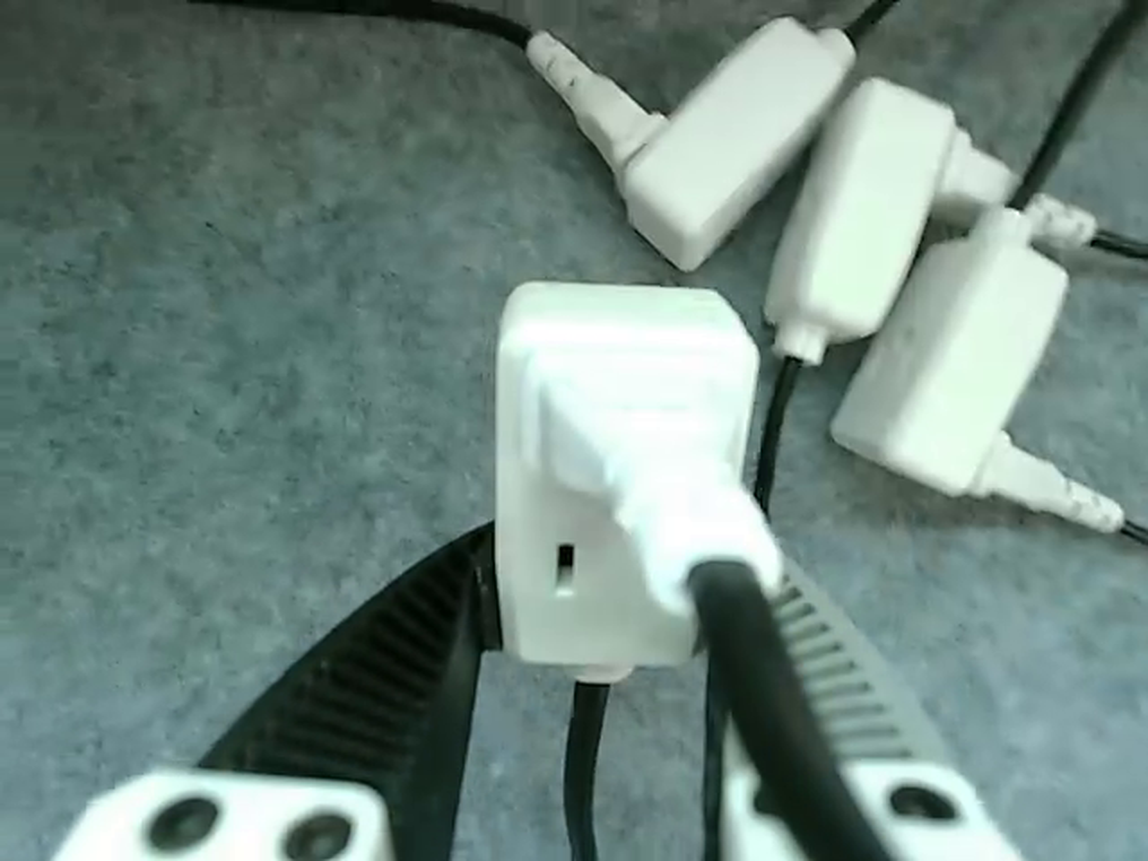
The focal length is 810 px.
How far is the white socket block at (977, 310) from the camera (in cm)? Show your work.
True size ~ 5.4 cm
Edge pixels: (894, 470), (1024, 221)
Size in pixels = sqrt((1024 - 894)**2 + (470 - 221)**2) = 281 px
Depth = focal length * true size / size in pixels = 810 * 5.4 / 281 = 15.6 cm
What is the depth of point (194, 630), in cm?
18.5
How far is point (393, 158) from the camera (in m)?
0.191
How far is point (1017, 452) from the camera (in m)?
0.152
